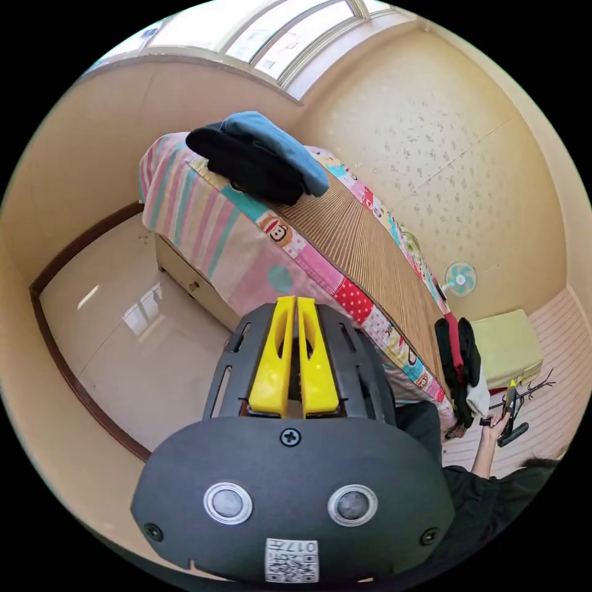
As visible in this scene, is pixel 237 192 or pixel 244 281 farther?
pixel 244 281

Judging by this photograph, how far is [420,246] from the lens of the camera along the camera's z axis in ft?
5.370

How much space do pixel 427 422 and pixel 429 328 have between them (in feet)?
1.531

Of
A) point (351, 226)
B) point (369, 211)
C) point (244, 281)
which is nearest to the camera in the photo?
point (244, 281)

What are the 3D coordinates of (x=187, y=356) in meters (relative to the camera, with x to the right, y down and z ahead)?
(-0.506, 0.243, 0.679)

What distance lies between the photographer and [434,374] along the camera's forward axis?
0.577 m

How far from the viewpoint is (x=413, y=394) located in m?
0.558

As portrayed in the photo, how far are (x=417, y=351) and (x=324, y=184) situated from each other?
63.2 centimetres

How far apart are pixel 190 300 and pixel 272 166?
748mm

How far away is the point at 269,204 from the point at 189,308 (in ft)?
2.195

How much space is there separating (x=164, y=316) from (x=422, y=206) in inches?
90.42

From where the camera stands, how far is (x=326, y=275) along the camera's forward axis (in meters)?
0.411

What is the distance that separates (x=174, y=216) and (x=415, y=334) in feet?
2.978

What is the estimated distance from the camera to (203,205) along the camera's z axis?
13.26 inches

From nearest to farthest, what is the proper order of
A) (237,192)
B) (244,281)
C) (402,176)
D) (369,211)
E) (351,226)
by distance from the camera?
(237,192), (244,281), (351,226), (369,211), (402,176)

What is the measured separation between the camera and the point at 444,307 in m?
1.419

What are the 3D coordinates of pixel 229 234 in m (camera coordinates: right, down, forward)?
(-0.163, -0.160, 0.375)

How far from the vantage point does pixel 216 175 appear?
0.307m

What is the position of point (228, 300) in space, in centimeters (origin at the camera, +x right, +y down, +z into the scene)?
(-21.2, -0.6, 50.5)

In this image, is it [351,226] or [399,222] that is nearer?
[351,226]

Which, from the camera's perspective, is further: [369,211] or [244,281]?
[369,211]

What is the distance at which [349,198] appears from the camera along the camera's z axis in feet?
2.712

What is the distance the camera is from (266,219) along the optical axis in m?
0.358
